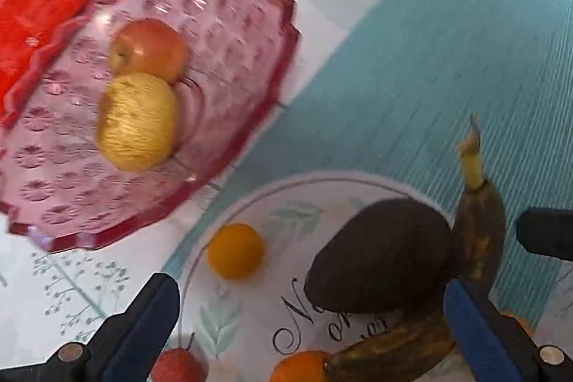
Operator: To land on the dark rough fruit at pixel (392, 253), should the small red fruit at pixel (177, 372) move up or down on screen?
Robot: up
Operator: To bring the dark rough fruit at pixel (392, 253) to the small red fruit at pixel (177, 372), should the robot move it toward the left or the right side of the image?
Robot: left
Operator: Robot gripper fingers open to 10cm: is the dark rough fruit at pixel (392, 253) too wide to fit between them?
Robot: no
